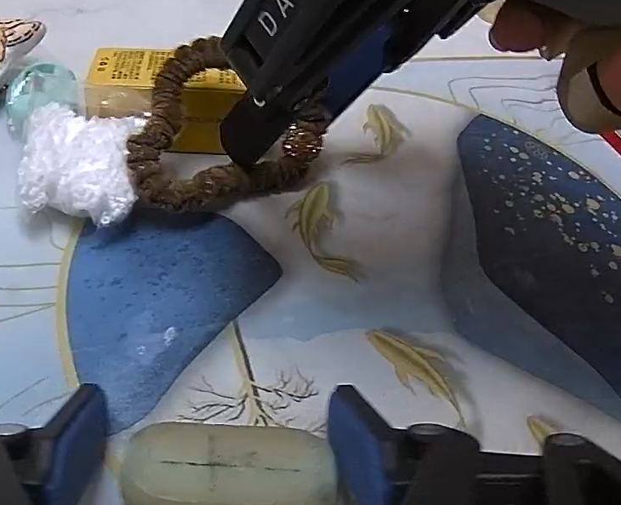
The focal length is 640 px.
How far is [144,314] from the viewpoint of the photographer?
0.628ft

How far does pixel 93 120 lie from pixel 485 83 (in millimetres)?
217

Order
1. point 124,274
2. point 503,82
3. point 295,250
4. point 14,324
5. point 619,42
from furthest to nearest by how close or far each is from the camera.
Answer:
1. point 503,82
2. point 295,250
3. point 124,274
4. point 14,324
5. point 619,42

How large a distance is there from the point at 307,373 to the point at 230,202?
0.256 ft

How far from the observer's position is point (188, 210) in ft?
0.71

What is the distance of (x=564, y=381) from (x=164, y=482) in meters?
0.13

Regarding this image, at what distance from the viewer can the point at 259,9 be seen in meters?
0.14

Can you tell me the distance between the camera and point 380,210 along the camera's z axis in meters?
0.24

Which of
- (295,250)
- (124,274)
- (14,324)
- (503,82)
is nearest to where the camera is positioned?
(14,324)

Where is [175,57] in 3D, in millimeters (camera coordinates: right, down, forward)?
(-48, -71, 220)

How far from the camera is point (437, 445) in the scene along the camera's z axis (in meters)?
0.10

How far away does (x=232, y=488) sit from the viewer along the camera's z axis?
143 millimetres

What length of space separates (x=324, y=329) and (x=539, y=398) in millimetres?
74

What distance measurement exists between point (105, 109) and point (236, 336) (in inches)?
4.08

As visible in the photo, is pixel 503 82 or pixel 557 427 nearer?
pixel 557 427

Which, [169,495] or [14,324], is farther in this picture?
[14,324]

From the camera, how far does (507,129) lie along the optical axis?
30.5cm

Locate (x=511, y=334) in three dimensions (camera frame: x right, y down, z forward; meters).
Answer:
(0.069, 0.027, 0.209)

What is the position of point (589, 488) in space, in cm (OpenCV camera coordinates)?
(4.5, 3.6, 8.8)

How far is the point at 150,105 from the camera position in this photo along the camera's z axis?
23.0 centimetres

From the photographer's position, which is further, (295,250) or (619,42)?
(295,250)

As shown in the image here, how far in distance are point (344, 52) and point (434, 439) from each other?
0.309 ft

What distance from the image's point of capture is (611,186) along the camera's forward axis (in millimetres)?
286
